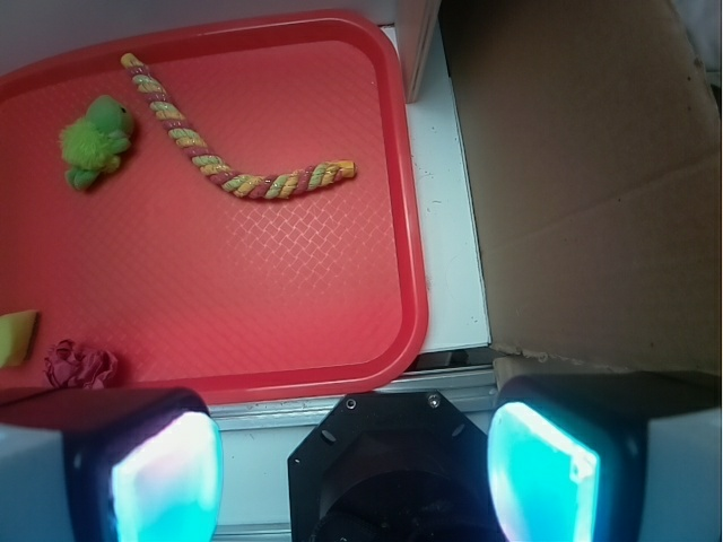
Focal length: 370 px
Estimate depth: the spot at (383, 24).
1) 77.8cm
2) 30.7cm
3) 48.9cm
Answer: 2)
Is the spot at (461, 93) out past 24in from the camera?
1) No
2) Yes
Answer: 1)
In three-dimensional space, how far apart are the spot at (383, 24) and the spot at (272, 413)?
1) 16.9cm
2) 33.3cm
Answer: 2)
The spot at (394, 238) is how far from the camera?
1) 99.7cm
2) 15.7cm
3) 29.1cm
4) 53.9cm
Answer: 3)
